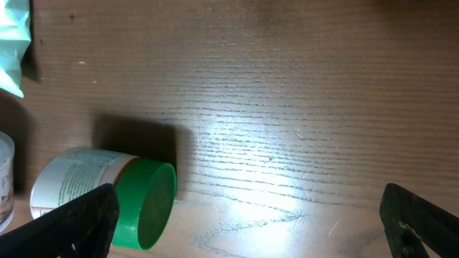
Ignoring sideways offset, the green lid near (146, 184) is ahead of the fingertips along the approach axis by 0.07 meters.
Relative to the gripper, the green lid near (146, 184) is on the left.
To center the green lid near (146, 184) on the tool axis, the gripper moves 0.07 meters to the left and 0.05 meters down.
